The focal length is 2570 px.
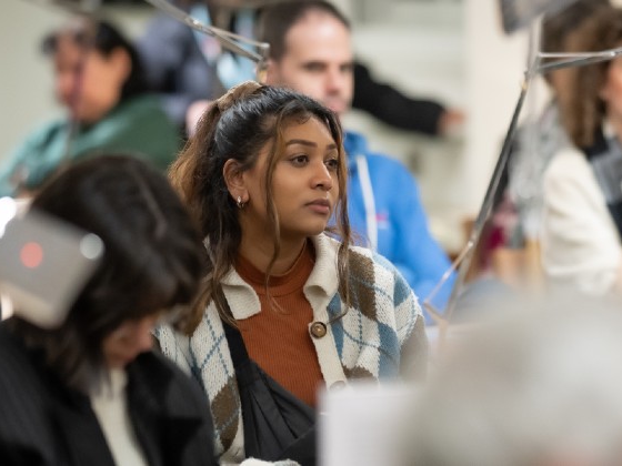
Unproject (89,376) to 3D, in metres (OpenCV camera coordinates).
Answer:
(-0.23, 0.15, 2.64)

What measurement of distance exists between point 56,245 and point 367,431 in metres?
0.36

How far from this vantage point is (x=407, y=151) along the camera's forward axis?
38.3 ft

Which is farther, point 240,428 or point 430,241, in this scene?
point 430,241

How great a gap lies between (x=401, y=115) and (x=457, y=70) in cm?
167

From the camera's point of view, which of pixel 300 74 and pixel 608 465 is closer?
pixel 608 465

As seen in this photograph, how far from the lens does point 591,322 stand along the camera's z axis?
1.47 metres

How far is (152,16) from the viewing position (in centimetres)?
1185

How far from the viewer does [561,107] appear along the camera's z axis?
719 centimetres

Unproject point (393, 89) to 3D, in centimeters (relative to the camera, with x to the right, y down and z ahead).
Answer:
(34, -59, 1046)

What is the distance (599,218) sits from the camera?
6.62 meters

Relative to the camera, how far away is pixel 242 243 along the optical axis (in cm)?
400

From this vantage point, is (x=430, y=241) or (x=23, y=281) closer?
(x=23, y=281)

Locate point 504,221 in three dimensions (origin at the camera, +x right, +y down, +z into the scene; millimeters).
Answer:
(610, -37, 8076)

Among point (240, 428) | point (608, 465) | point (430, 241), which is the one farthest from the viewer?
point (430, 241)

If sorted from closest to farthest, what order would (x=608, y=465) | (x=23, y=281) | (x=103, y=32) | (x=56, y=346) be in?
1. (x=608, y=465)
2. (x=23, y=281)
3. (x=56, y=346)
4. (x=103, y=32)

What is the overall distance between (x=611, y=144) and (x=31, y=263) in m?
4.76

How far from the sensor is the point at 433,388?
1.53 m

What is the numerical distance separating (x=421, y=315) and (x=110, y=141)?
487 cm

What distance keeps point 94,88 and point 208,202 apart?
5351 millimetres

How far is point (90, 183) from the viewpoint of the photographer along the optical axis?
261cm

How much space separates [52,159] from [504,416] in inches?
272

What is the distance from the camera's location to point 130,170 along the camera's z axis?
2.69 meters
